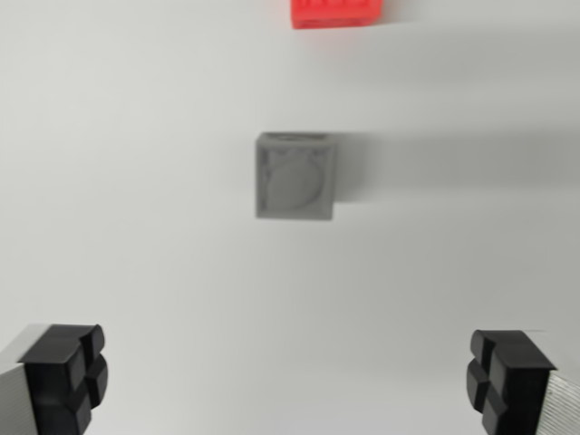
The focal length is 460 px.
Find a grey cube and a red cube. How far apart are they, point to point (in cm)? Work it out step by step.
Grey cube: pixel (294, 162), depth ≈ 30.2 cm
Red cube: pixel (311, 14), depth ≈ 27.9 cm
Gap across the image ≈ 8.8 cm
Depth gap = 30.2 − 27.9 = 2.3 cm
Distance = √(gap across the image² + depth gap²) = √(8.8² + 2.3²) = 9.1 cm
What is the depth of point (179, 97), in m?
0.341
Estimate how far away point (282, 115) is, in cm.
34.4
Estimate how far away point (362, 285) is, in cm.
38.2
